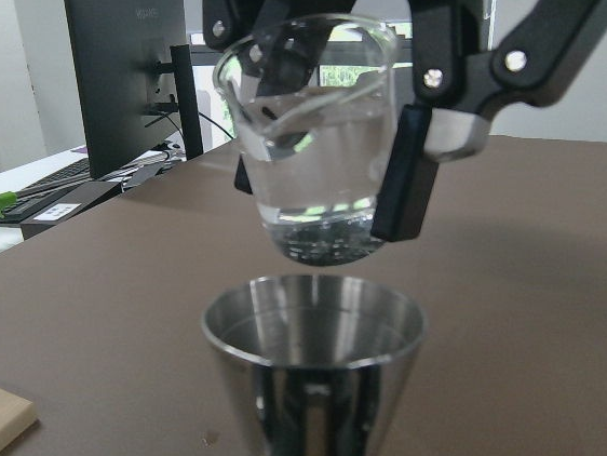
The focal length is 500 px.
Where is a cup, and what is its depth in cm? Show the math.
Pixel: (305, 86)
Edges: (302, 261), (306, 17)
Size in the image = sqrt((306 - 302)^2 + (261 - 17)^2) = 244 px
Actual size ≈ 7.4 cm
Depth = focal length * actual size / size in the image = 500 * 7.4 / 244 = 15.2 cm
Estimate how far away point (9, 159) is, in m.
2.407
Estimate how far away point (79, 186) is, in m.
1.083
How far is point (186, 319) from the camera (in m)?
0.517
